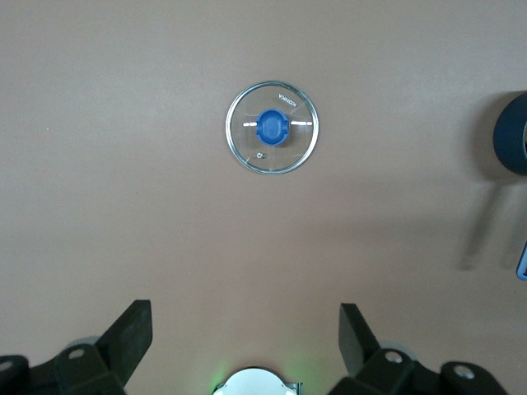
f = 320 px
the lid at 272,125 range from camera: 54.7 cm
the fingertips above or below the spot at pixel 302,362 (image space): above
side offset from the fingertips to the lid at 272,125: 2.0 cm right
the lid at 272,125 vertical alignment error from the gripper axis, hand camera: 15.7 cm up
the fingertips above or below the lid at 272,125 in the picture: below
